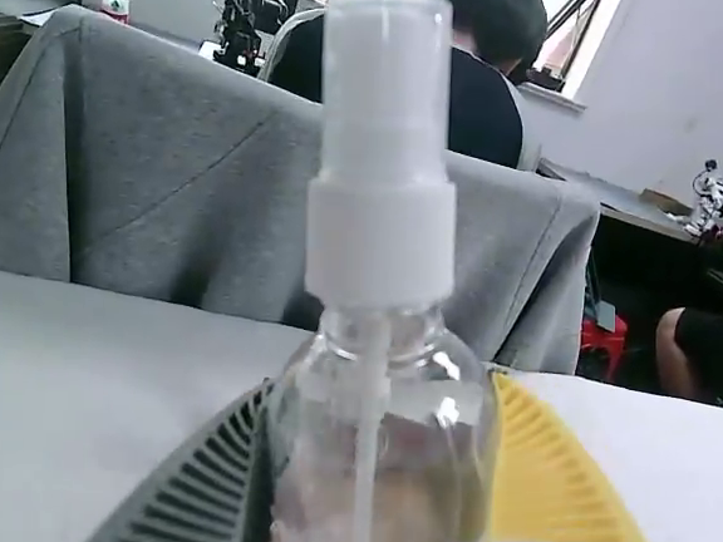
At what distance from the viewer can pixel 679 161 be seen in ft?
8.218

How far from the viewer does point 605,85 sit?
7.998ft

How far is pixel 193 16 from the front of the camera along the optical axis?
7.022 ft

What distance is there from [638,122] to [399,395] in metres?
2.730

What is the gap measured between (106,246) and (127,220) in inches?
1.20

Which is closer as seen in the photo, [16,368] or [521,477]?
[521,477]

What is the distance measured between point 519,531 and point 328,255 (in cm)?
6.3

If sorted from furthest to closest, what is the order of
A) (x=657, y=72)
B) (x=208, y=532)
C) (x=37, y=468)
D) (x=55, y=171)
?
1. (x=657, y=72)
2. (x=55, y=171)
3. (x=37, y=468)
4. (x=208, y=532)

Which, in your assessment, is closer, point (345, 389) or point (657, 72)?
point (345, 389)

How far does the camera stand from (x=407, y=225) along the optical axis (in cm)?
11.0

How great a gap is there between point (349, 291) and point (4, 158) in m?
0.447

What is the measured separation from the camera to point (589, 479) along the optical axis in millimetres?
114

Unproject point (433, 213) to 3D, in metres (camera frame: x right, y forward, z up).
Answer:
(0.014, 0.113, 0.011)

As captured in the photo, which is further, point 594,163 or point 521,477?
point 594,163

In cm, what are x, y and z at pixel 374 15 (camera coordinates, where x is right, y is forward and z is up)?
(0.2, 10.2, 4.5)

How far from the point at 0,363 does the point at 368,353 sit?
0.331 m

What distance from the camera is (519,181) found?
0.543 m

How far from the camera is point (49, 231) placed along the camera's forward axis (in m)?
0.462

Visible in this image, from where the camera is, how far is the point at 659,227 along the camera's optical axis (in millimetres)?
1611

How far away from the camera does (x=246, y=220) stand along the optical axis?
48.2cm

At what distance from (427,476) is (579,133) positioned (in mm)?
2666

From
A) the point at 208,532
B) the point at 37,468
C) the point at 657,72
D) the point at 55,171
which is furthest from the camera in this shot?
the point at 657,72

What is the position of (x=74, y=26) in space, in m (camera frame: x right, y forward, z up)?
(-0.208, 0.415, 0.177)
